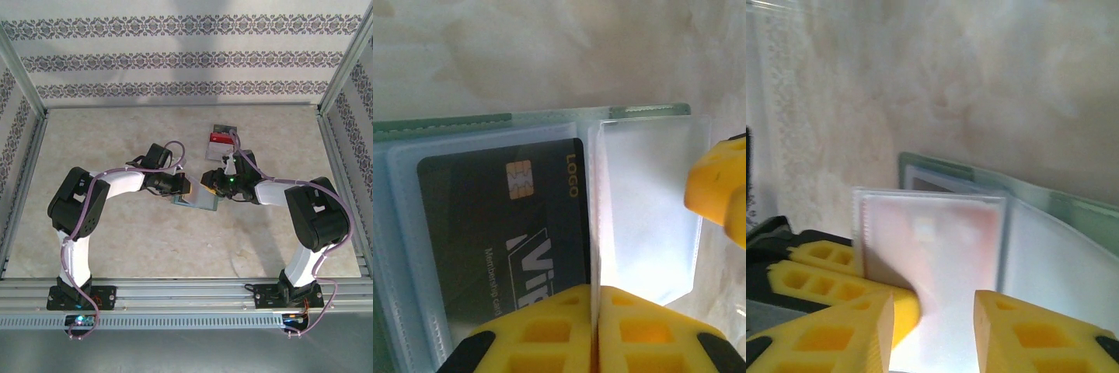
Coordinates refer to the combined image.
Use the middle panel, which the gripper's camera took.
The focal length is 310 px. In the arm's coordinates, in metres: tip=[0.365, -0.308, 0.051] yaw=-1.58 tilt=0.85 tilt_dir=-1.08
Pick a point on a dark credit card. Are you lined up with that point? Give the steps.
Dark credit card: at (505, 234)
Spot straight below the gripper: (559, 284)
Offset right in the image ≈ -0.019 m
Offset up in the image ≈ 0.021 m
Image right, in the arm's axes = (cos(yaw), sin(yaw)) = (cos(-1.58), sin(-1.58)) = (-0.009, -1.000)
Image up, in the arm's axes = (-sin(yaw), cos(yaw)) = (1.000, -0.009)
Move = offset right · image right + offset up · image up = -0.019 · (-0.009, -1.000) + 0.021 · (1.000, -0.009) = (0.021, 0.019) m
Target = tip + move = (0.365, -0.308) + (0.021, 0.019) = (0.386, -0.289) m
Length of the move = √(0.021² + 0.019²) = 0.028 m
Lined up (within 0.02 m)? 0.028 ≥ 0.02, so no
